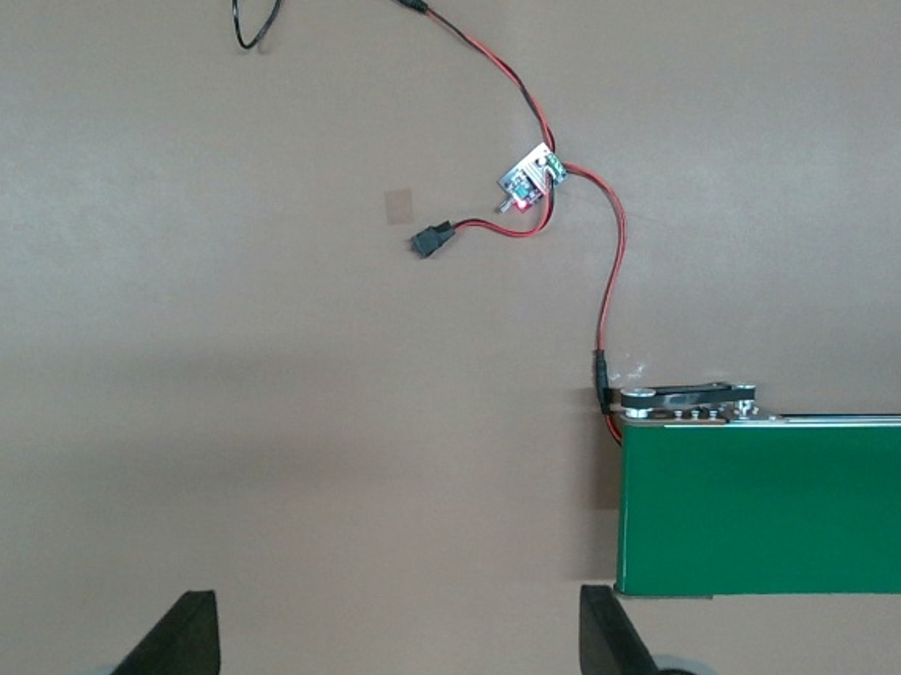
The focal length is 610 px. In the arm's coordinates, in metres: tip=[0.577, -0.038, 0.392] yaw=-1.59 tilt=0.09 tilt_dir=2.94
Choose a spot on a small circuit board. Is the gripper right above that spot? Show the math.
Small circuit board: at (539, 169)
Spot straight below the gripper: (437, 362)
Gap right in the picture ≈ 0.092 m
Gap up in the picture ≈ 0.167 m
Picture right, in the arm's axes = (cos(yaw), sin(yaw)) = (cos(-1.59), sin(-1.59)) = (-0.019, -1.000)
Picture up, in the arm's axes = (-sin(yaw), cos(yaw)) = (1.000, -0.019)
Move = gap right × picture right + gap up × picture up = 0.092 × (-0.019, -1.000) + 0.167 × (1.000, -0.019) = (0.165, -0.095) m
Target = tip + move = (0.577, -0.038) + (0.165, -0.095) = (0.742, -0.133) m
Length of the move = √(0.165² + (-0.095)²) = 0.190 m
Lined up (within 0.02 m)? 0.190 ≥ 0.02, so no
